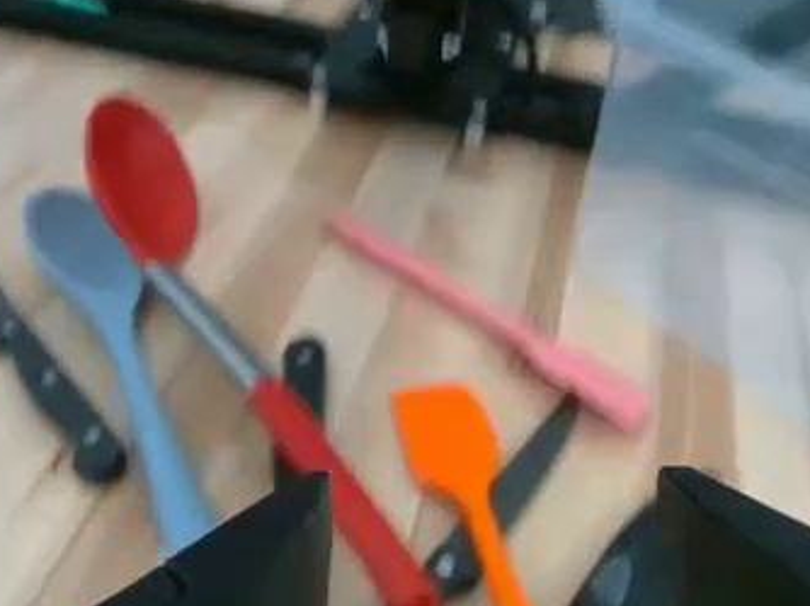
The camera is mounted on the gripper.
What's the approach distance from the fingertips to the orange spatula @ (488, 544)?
16.2cm
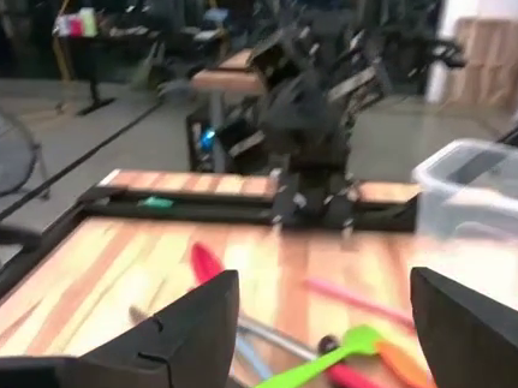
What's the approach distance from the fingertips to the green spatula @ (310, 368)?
15.9cm
